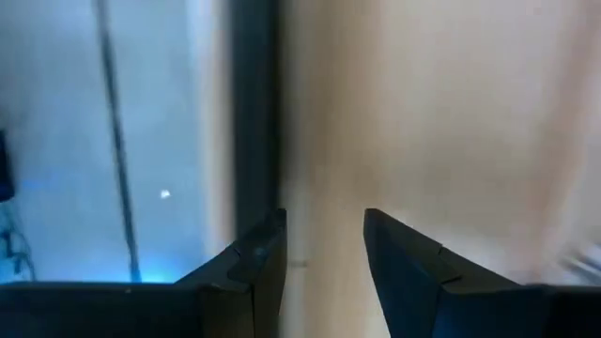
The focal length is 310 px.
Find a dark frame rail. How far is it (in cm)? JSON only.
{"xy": [254, 104], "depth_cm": 11.5}
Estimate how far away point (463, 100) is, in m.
0.09
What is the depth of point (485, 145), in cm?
9.2
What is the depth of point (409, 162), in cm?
10.3
